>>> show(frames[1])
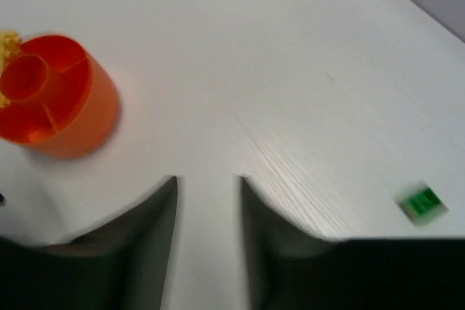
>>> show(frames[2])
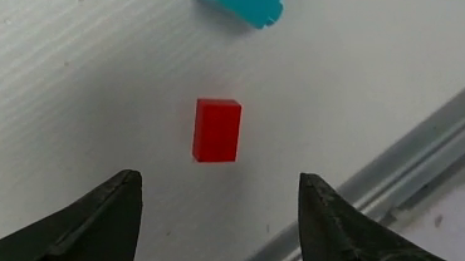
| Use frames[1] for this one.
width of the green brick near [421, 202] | 3.9 cm |
